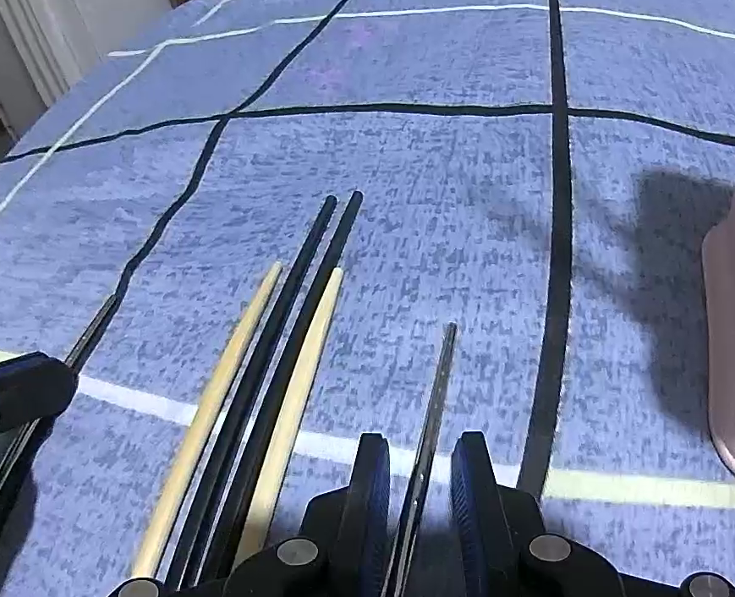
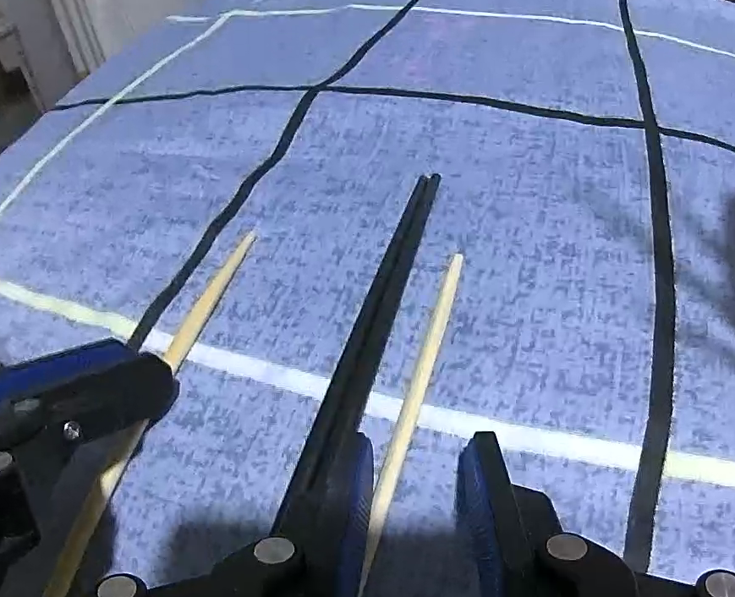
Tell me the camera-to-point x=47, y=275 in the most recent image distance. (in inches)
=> Approximately 7.8 inches.
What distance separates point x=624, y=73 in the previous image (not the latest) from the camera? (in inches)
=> Roughly 8.6 inches from the viewpoint.
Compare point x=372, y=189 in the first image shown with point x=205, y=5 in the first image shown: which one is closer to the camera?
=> The closer one is point x=372, y=189 in the first image shown.
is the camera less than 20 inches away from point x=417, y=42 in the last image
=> Yep.
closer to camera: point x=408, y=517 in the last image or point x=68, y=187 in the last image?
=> Point x=408, y=517 in the last image.
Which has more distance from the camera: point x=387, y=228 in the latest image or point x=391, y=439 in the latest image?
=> Point x=387, y=228 in the latest image is farther.
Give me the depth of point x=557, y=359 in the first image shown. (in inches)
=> It's roughly 5.2 inches from the lens.
